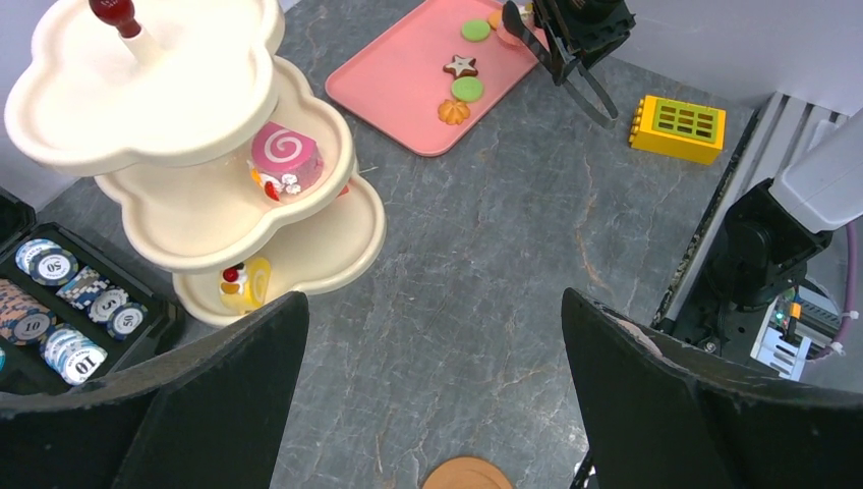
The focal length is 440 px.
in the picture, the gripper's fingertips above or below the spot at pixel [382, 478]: above
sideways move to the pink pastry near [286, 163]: left by 5.0 inches
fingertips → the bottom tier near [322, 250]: 15.1 inches
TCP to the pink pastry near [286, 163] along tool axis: 8.4 inches
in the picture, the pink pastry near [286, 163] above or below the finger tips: above
